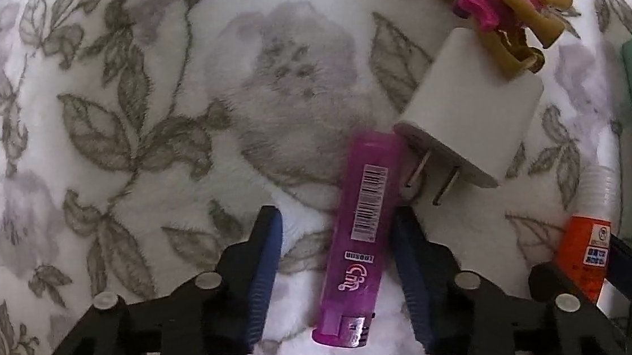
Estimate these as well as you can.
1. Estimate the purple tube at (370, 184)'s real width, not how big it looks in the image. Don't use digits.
two centimetres
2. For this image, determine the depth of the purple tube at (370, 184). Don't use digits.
twelve centimetres
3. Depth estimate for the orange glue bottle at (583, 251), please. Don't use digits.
eleven centimetres
